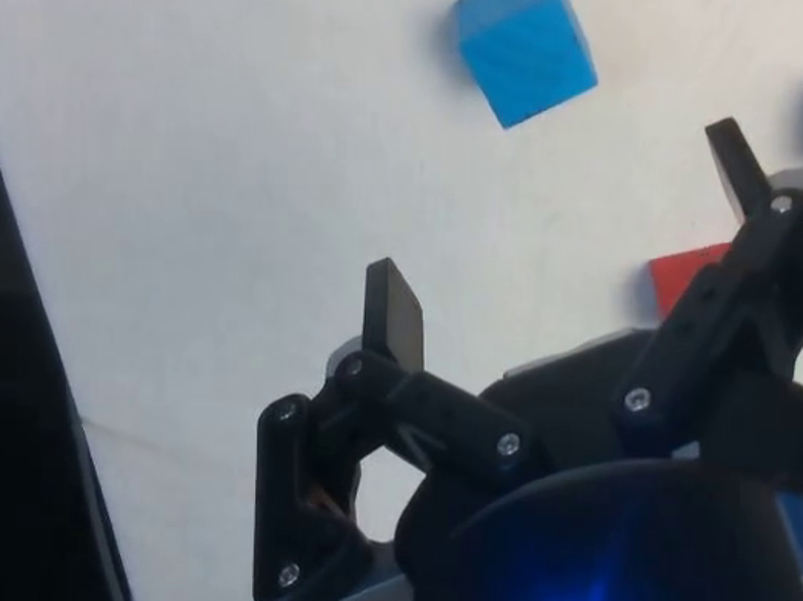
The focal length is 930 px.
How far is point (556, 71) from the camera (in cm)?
42.6
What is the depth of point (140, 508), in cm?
72.6
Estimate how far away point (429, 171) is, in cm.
52.4
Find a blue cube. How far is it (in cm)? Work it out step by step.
Position in the image: (522, 43)
Opposite edges: (469, 68), (575, 17)
Apparent size = sqrt((575 - 469)**2 + (68 - 17)**2) = 118 px
Physical size ~ 5.1 cm
Depth = focal length * physical size / apparent size = 930 * 5.1 / 118 = 40.2 cm
